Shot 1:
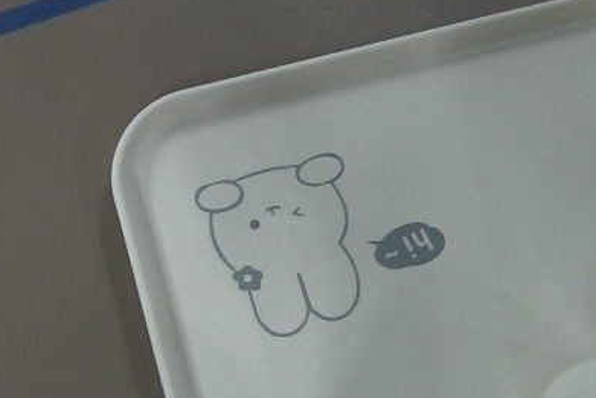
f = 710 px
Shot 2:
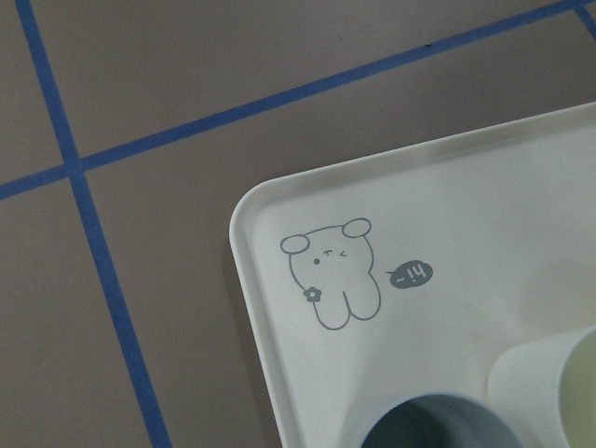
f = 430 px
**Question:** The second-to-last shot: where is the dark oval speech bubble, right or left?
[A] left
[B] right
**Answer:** [B] right

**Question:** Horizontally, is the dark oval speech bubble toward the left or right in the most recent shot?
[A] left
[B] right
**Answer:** [B] right

